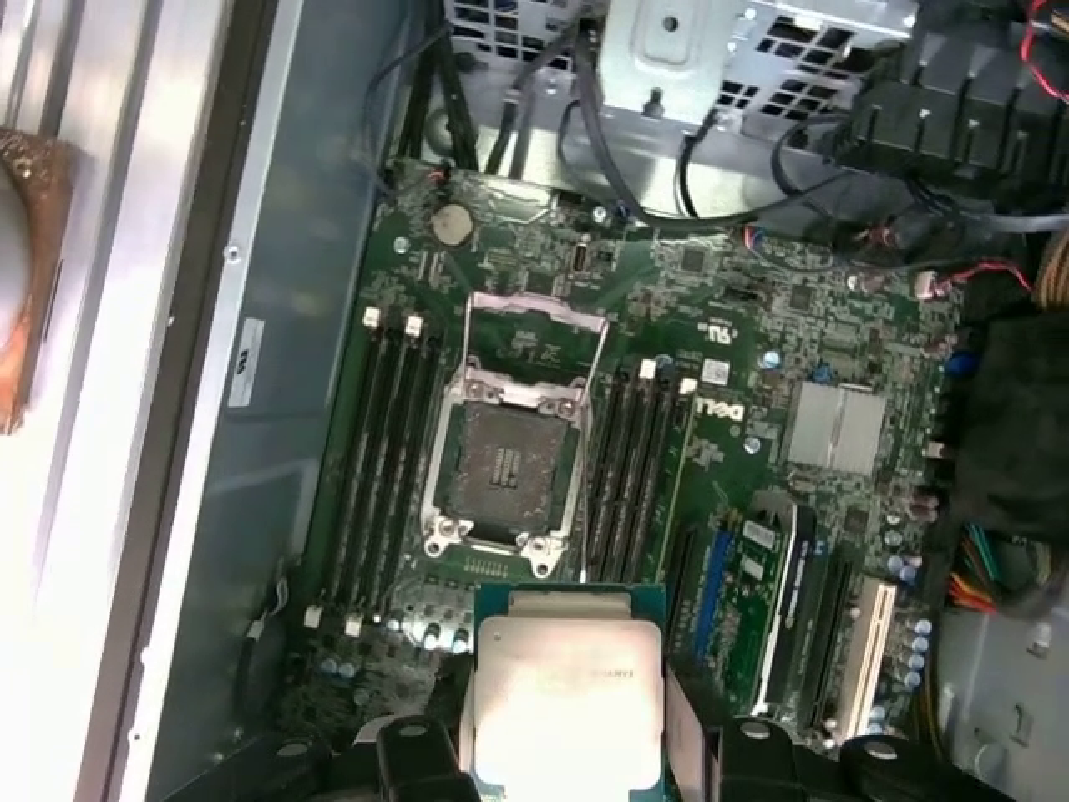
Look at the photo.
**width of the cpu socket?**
Around 74 mm, I'd say.

